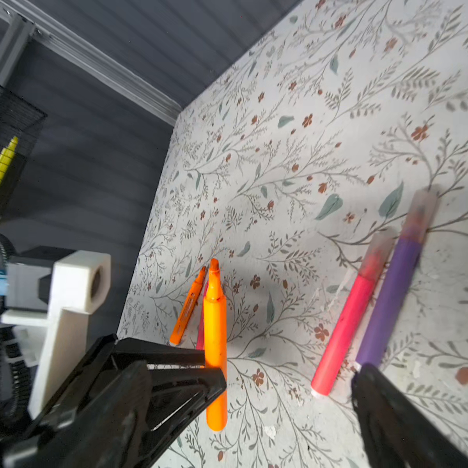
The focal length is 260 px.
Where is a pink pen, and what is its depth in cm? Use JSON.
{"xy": [381, 246], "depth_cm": 21.2}
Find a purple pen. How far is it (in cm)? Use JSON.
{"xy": [396, 283], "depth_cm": 19.0}
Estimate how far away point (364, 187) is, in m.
0.244
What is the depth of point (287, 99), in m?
0.380
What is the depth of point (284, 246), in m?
0.299
